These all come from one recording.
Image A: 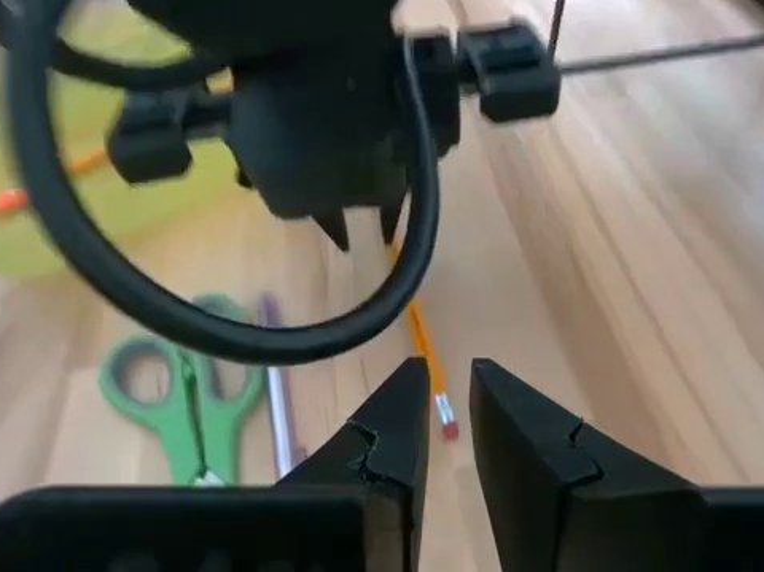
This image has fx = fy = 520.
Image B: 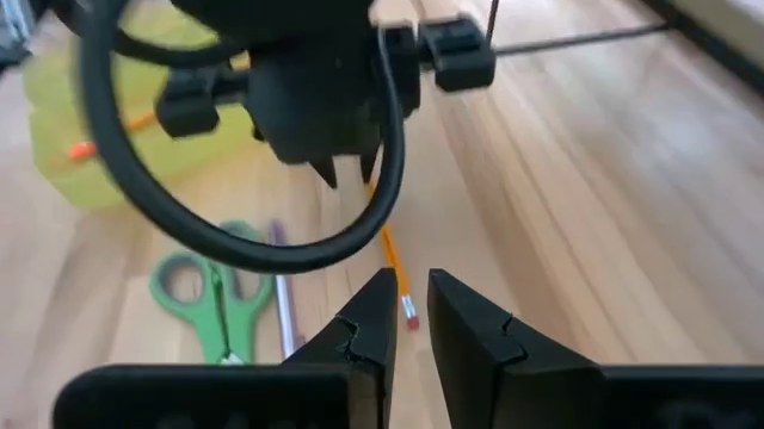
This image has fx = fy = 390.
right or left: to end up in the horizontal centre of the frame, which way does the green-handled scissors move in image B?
right
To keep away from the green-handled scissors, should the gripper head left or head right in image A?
right
